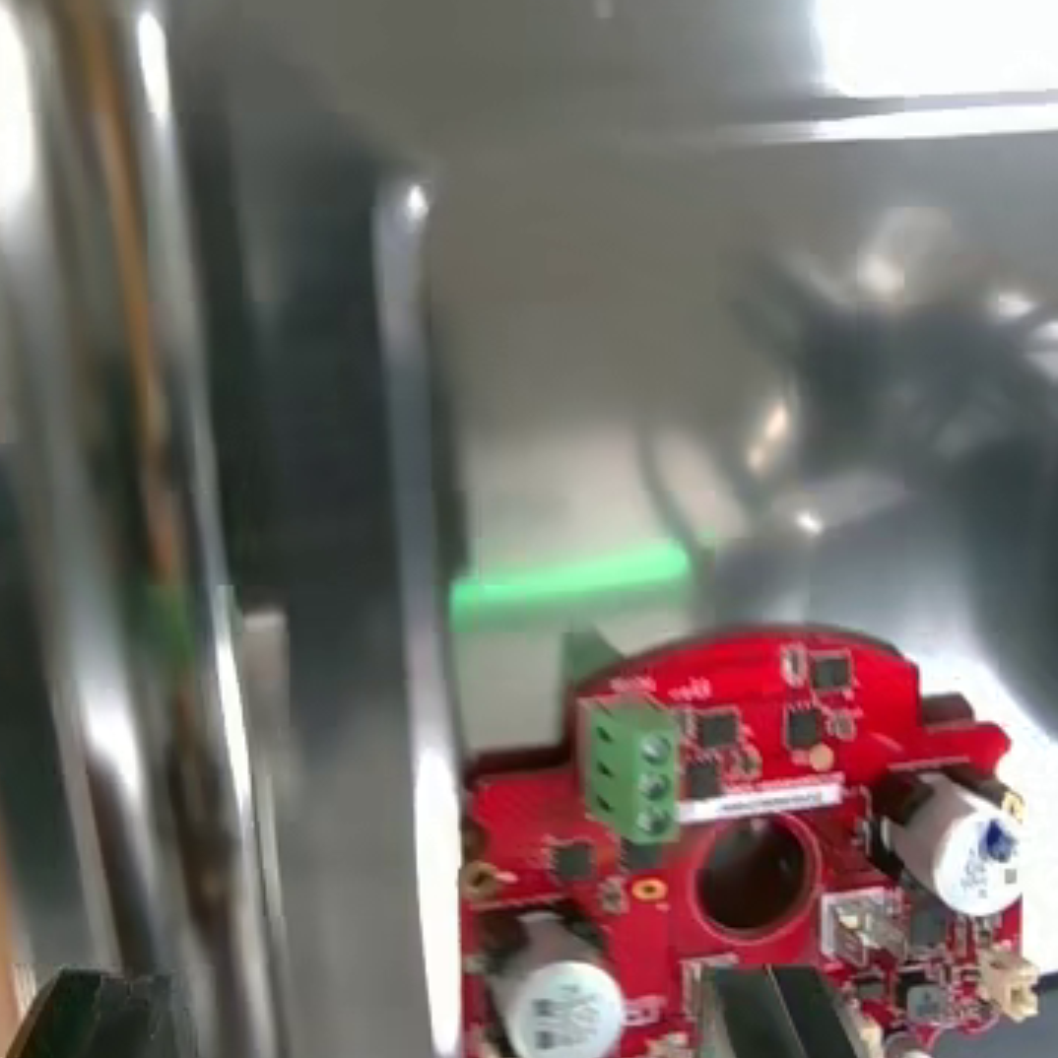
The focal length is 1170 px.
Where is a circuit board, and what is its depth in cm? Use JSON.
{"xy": [672, 817], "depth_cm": 15.5}
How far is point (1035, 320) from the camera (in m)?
0.168
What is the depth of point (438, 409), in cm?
15.4
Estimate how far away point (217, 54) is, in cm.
13.7
